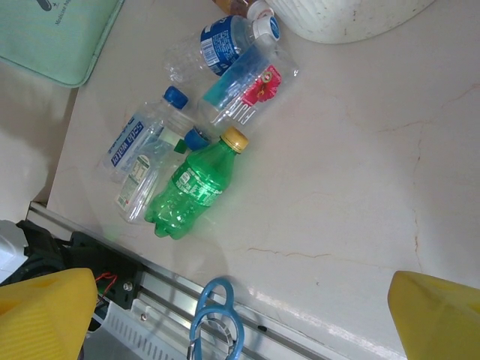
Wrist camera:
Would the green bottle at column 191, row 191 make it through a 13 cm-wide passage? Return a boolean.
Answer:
true
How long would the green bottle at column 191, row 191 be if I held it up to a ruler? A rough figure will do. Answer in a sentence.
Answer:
I make the green bottle at column 191, row 191 about 16 cm.
